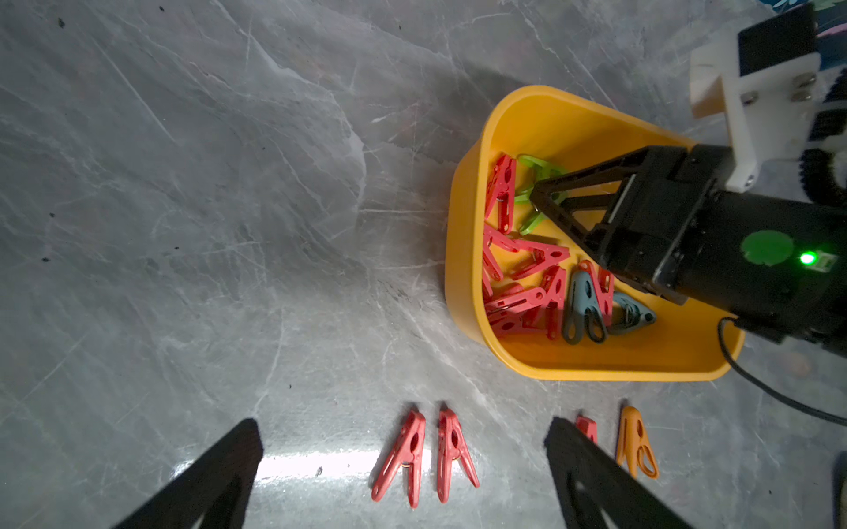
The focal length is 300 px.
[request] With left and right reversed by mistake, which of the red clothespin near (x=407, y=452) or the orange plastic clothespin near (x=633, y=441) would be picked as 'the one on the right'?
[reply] The red clothespin.
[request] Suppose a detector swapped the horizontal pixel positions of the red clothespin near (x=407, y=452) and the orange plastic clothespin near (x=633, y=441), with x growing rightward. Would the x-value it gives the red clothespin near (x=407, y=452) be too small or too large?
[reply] Too large.
